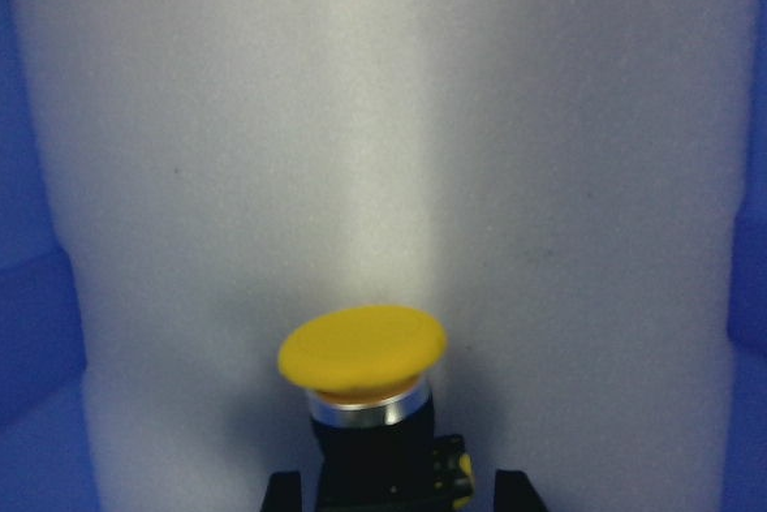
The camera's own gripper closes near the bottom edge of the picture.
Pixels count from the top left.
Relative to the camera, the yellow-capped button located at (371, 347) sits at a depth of 0.139 m.
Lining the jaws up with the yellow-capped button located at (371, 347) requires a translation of 0.007 m left and 0.046 m up.
